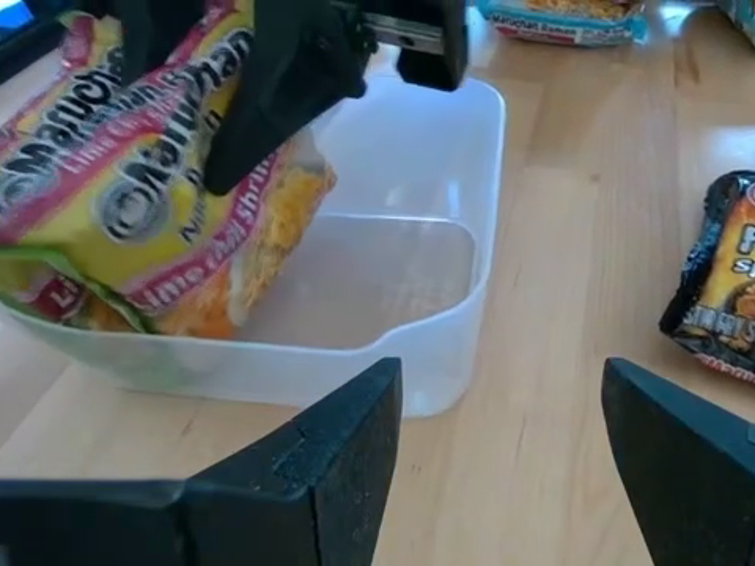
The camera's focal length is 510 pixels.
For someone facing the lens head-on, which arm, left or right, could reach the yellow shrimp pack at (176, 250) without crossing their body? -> right
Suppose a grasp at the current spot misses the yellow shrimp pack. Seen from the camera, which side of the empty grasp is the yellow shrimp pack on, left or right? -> left
